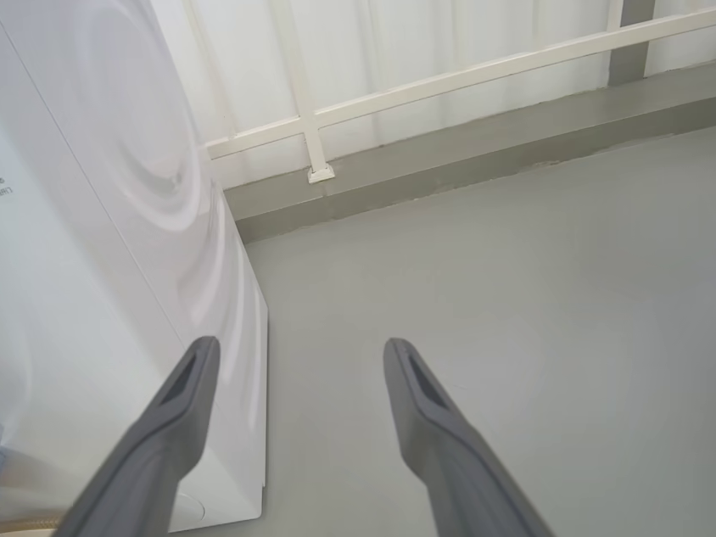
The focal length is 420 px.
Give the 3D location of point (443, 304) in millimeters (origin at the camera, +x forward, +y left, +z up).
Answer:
(791, -151, -66)

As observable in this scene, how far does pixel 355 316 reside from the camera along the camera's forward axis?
0.80 metres

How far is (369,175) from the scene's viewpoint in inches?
45.97

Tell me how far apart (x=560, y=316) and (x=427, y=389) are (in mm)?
694

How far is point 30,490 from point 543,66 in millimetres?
1403

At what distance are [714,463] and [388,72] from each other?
104.8 centimetres

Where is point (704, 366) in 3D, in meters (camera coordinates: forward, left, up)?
(0.597, -0.449, -0.130)

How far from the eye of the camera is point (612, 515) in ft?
1.49

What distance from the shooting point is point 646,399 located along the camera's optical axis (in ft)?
1.87

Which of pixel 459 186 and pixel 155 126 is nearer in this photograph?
pixel 155 126

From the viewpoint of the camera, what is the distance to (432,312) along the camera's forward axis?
77.5 centimetres

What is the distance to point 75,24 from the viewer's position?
0.32 metres

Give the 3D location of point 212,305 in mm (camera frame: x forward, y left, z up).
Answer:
(483, 176, -43)

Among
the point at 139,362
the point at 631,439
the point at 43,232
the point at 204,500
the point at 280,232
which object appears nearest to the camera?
the point at 43,232

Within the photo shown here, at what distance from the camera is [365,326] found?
77.7cm

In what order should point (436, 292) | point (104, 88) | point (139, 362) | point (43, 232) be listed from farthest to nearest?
point (436, 292) > point (104, 88) > point (139, 362) > point (43, 232)

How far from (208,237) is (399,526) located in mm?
430

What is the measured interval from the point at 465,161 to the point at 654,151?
1.419ft

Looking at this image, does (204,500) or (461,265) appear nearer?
(204,500)

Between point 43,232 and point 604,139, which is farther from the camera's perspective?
point 604,139

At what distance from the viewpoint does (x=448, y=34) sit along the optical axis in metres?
1.16

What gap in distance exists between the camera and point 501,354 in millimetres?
670

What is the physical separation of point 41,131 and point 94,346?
0.16 meters
